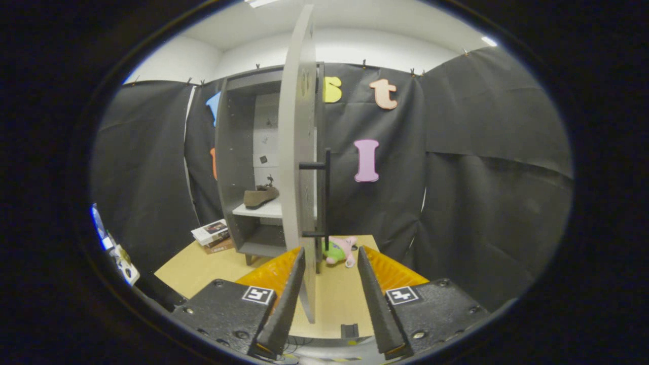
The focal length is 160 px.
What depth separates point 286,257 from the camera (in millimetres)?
113

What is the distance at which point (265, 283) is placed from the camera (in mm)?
74

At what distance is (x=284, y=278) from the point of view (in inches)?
3.28

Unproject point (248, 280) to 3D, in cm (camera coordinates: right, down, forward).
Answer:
(-5.0, 6.8, 7.4)

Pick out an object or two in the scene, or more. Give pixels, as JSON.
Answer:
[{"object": "white shelf", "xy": [263, 210]}, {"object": "table", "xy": [202, 268]}, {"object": "grey shoe cabinet", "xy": [235, 167]}, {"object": "black bar handle", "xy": [326, 193]}]

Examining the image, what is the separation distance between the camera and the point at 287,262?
105mm

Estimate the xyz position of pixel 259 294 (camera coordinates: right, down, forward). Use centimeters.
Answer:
(-3.5, 6.2, 5.7)

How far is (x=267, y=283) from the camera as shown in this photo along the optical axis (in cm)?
7.5

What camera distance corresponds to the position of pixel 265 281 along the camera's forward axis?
0.253ft

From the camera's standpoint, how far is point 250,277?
78 millimetres

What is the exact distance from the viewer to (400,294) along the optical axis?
0.187 feet
